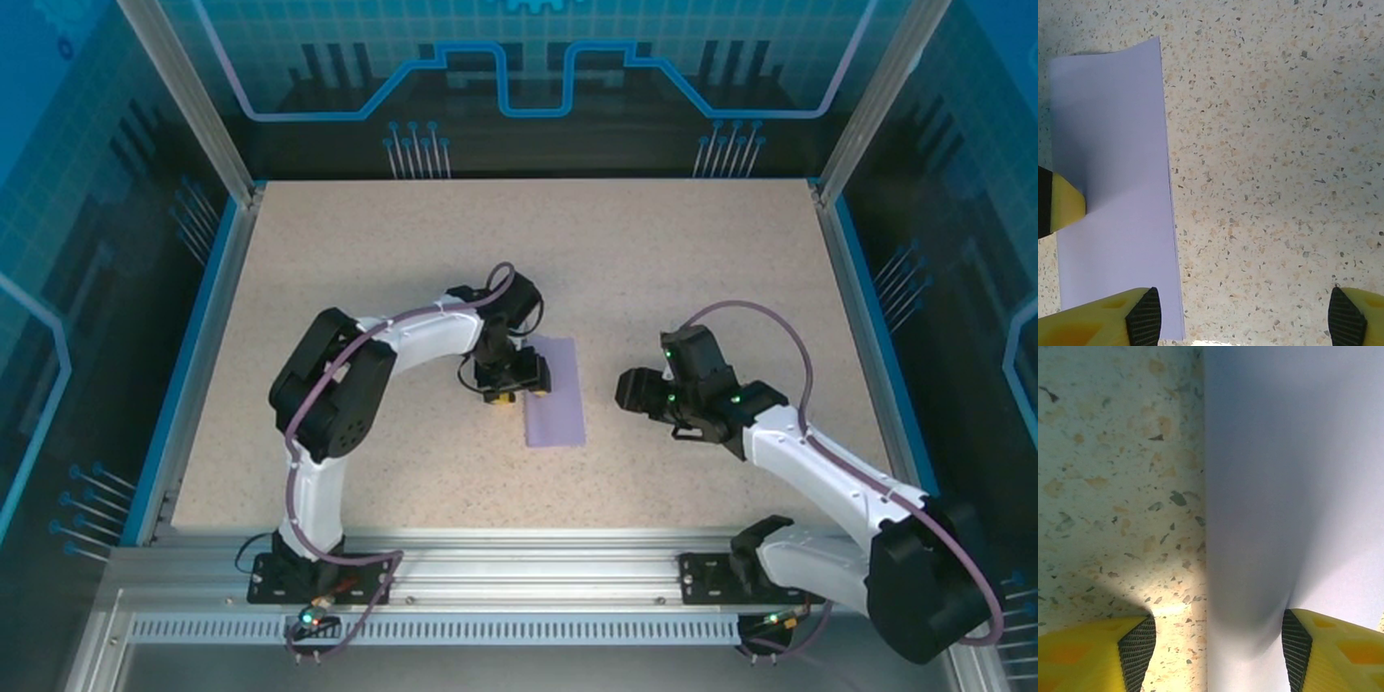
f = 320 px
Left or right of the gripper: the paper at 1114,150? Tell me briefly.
Going by the photo, left.
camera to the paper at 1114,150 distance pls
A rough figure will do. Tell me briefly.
I'd estimate 22 cm.
